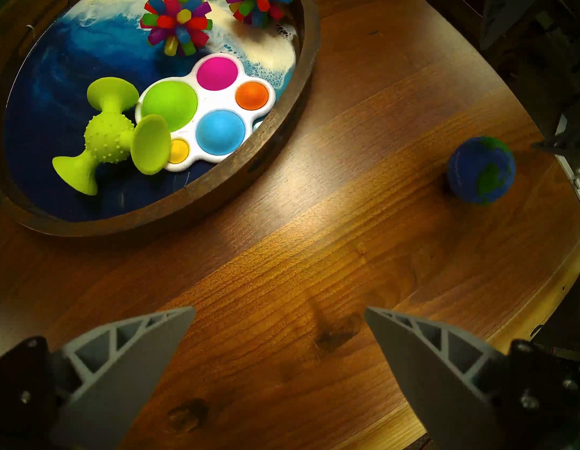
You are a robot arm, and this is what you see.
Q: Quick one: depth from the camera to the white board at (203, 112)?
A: Around 25.0 cm.
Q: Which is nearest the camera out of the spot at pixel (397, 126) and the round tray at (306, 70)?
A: The round tray at (306, 70), I think.
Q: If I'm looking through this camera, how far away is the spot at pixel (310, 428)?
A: It's 22.1 cm away.
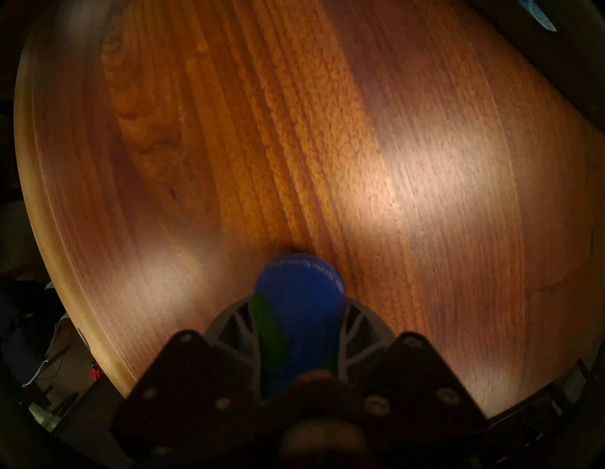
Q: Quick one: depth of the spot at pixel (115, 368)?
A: Around 16.5 cm.
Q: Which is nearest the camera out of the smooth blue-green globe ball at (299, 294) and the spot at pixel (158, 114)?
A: The smooth blue-green globe ball at (299, 294), I think.
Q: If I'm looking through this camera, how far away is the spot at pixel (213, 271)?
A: It's 13.2 cm away.
